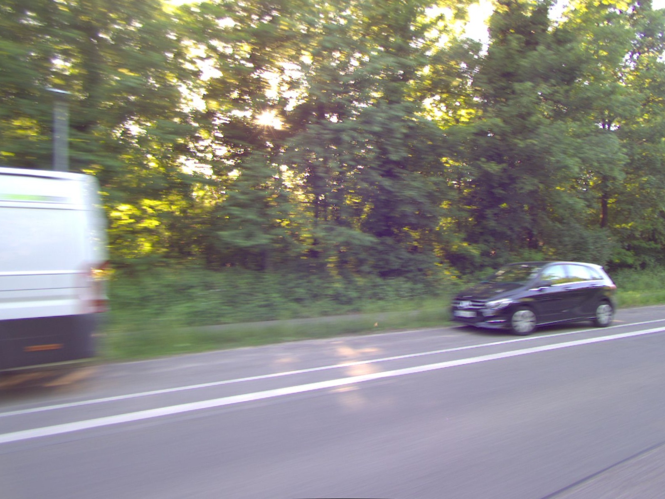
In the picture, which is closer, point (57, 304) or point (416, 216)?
point (57, 304)

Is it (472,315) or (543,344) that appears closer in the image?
(543,344)

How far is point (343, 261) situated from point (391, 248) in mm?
1942

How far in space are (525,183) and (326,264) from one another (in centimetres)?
883

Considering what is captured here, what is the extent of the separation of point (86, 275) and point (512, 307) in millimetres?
7579

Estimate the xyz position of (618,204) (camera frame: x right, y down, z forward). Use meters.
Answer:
(17.64, -2.65, 24.71)

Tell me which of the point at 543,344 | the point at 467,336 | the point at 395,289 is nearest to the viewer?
the point at 543,344

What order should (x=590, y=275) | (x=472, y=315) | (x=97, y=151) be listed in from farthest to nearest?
(x=97, y=151)
(x=590, y=275)
(x=472, y=315)

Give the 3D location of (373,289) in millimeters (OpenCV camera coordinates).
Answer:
(1506, 1378, 14745)

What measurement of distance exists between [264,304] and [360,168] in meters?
5.69

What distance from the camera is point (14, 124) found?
1046 cm

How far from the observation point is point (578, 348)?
6.82 meters

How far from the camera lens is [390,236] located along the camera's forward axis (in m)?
16.0

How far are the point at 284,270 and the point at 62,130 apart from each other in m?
6.95

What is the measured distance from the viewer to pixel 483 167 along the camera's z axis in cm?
1682

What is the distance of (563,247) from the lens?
2076 cm

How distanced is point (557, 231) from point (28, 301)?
74.6 ft

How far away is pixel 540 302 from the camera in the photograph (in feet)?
28.7

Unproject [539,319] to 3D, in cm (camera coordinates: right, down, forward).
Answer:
(450, 145, 875)

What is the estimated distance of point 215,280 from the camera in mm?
12146

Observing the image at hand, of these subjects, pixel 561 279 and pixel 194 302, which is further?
pixel 194 302

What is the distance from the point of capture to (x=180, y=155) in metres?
16.8

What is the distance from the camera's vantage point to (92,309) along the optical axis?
474cm
